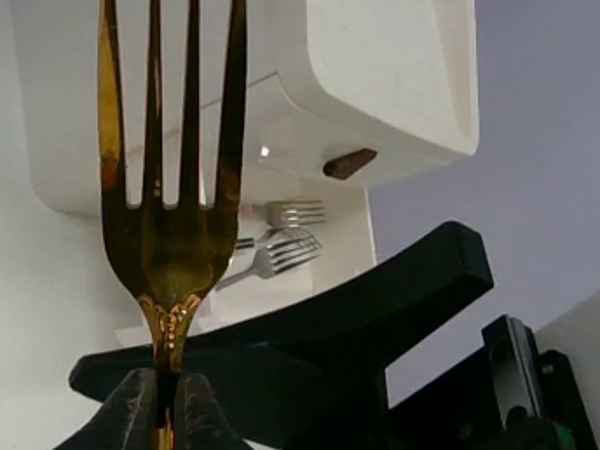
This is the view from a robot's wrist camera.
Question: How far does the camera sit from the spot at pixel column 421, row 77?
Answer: 55.4 centimetres

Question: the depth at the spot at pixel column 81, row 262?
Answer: 52.7 centimetres

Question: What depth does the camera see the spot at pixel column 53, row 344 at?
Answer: 48.3 centimetres

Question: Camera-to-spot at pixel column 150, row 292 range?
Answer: 13.3 centimetres

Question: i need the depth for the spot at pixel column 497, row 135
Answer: 75.5 centimetres

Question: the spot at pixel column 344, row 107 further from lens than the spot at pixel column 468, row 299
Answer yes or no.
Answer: Yes

